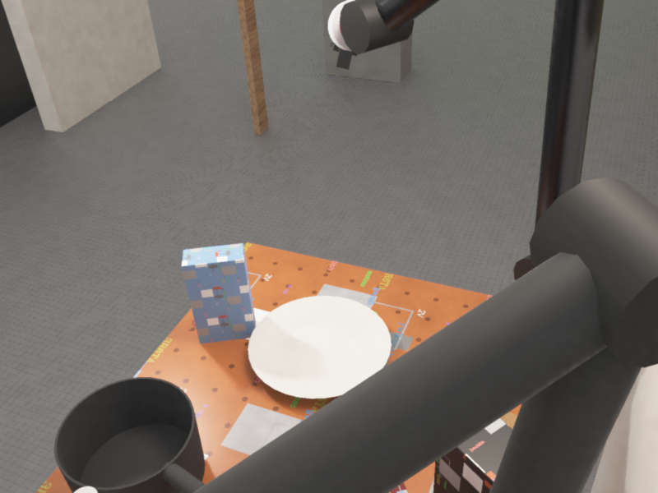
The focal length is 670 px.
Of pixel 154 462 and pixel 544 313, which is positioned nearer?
pixel 544 313

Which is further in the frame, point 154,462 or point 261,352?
point 261,352

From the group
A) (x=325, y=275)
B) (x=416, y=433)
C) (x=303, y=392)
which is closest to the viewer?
(x=416, y=433)

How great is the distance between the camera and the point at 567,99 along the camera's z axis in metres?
0.79

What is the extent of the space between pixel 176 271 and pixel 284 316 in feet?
4.61

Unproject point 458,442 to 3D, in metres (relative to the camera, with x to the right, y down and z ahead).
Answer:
(0.054, 0.082, 0.282)

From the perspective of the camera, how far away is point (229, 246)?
1013 mm

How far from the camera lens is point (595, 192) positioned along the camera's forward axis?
296 millimetres

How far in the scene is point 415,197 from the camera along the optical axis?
2723 mm

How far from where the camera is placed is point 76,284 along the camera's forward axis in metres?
2.39

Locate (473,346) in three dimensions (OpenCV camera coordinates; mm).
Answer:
(59, 41, 276)

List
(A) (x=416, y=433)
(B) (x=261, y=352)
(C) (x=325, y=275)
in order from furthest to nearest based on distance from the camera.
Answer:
(C) (x=325, y=275) → (B) (x=261, y=352) → (A) (x=416, y=433)

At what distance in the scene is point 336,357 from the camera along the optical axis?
3.391 feet

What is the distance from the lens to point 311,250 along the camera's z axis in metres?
2.48

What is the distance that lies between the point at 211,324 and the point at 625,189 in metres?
0.83

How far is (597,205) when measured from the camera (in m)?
0.29

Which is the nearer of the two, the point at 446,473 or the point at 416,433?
the point at 416,433

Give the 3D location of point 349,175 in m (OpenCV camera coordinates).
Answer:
(0.090, -0.305, 2.889)

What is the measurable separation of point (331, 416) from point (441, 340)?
0.185 feet

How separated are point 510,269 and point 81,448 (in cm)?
173.8

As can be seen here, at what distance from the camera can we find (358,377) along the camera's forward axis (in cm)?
98.6

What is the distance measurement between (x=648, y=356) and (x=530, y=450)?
3.59 inches

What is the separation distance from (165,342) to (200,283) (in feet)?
0.48
